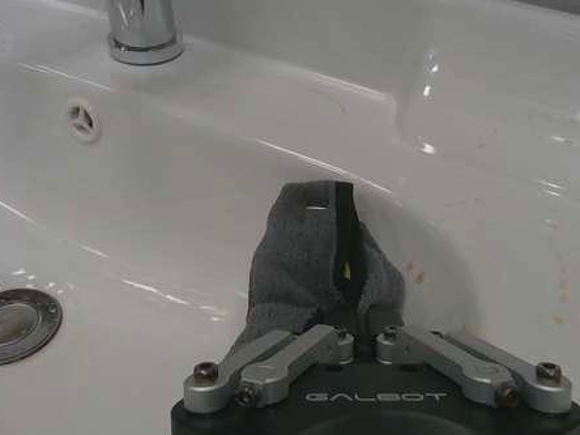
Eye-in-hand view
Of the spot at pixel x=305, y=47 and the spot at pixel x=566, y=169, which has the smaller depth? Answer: the spot at pixel x=566, y=169
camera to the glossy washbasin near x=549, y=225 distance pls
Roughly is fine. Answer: approx. 234 mm
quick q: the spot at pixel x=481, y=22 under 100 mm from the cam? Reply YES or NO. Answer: NO
